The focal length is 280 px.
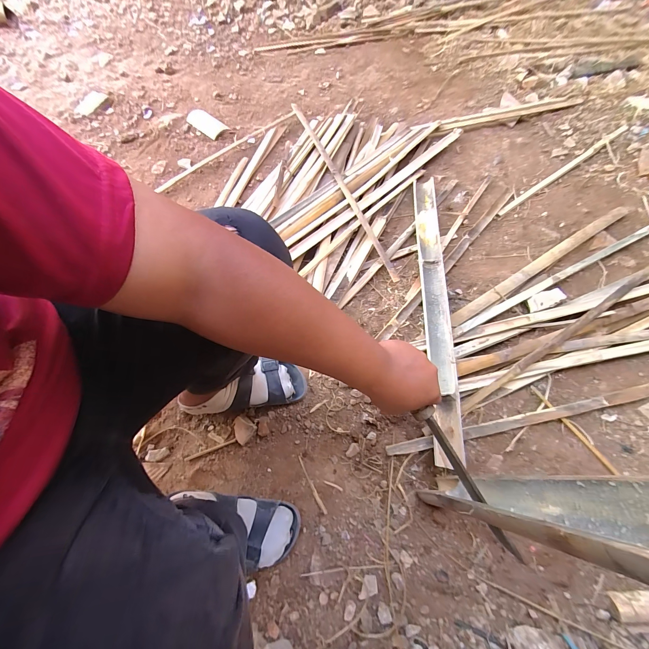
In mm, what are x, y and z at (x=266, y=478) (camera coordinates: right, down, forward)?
(-120, 315, 576)

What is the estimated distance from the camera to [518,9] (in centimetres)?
132.7

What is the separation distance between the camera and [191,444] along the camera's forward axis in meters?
0.612

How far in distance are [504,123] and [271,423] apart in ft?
4.263

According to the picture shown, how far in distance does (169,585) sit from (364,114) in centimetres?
137.2

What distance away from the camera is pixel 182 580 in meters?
0.200

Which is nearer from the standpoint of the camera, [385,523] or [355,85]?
[385,523]

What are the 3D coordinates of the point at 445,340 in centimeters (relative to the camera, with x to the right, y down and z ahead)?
(27.8, 3.8, 64.5)

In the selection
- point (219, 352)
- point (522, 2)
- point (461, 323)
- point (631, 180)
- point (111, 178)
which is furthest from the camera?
point (522, 2)

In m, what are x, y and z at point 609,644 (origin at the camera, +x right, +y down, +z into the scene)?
(0.463, 0.521, 0.457)

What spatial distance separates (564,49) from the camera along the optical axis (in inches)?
45.20

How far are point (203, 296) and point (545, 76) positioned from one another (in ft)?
5.203

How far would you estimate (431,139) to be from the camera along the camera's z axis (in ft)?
3.220

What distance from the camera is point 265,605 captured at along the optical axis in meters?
0.495

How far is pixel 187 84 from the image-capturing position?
1.273 metres

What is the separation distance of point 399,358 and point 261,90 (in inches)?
57.15

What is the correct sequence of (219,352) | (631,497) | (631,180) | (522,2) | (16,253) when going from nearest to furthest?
(16,253) < (631,497) < (219,352) < (631,180) < (522,2)

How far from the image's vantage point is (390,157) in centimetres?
91.8

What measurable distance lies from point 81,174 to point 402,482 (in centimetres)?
65.2

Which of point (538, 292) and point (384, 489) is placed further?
point (538, 292)

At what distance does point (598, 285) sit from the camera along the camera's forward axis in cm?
75.9

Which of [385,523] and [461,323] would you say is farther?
[461,323]

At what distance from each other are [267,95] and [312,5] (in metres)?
0.787
